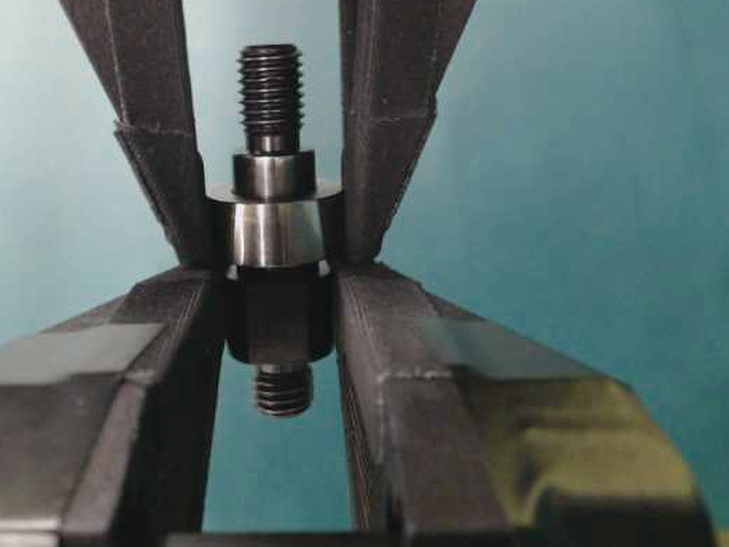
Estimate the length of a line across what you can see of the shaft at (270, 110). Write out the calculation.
True span ~ 1.6 cm
Edge pixels: (270, 45), (270, 154)
Apparent span = 154 - 45 = 109 px
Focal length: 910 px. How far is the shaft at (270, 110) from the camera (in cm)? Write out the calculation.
Distance from the camera = focal length * true span / apparent span = 910 * 1.6 / 109 = 13.4 cm
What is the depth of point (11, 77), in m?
0.222
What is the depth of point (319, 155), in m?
0.208
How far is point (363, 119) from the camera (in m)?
0.107
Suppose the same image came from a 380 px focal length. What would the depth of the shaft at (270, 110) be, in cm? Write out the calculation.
Distance from the camera = focal length * true span / apparent span = 380 * 1.6 / 109 = 5.6 cm
